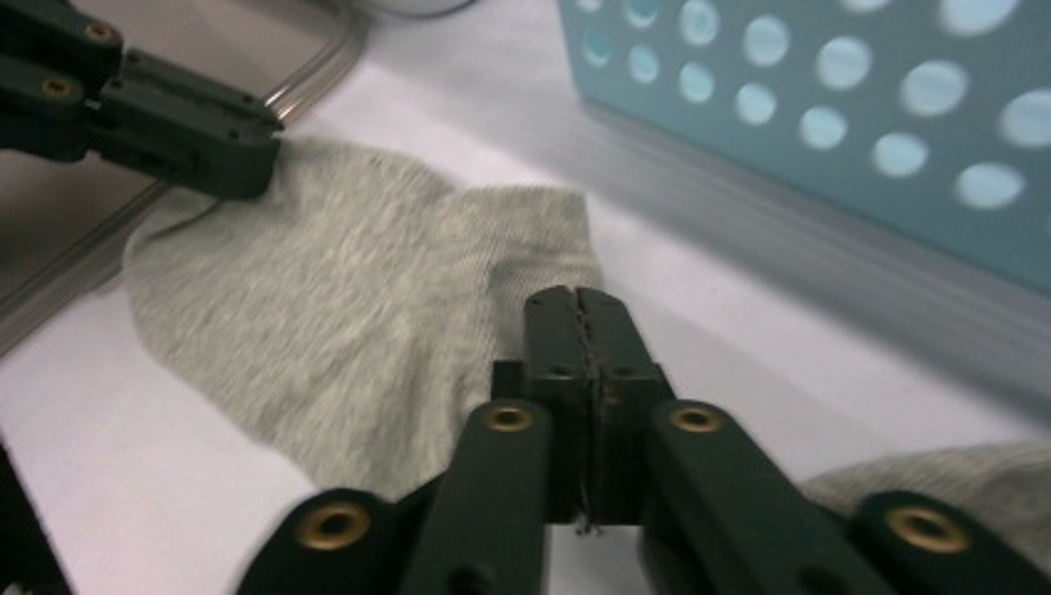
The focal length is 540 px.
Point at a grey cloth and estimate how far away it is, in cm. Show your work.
Location: (330, 296)
Opposite edges: (233, 417), (437, 174)
Size in the image = √((437 − 233)² + (417 − 174)²) = 317 px
True size ≈ 7.7 cm
Depth = focal length × true size ÷ size in the image = 540 × 7.7 ÷ 317 = 13.1 cm
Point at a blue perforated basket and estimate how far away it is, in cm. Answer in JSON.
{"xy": [873, 97], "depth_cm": 9.7}
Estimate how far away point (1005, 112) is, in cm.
8.5
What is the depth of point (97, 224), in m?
0.173
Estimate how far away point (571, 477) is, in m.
0.073
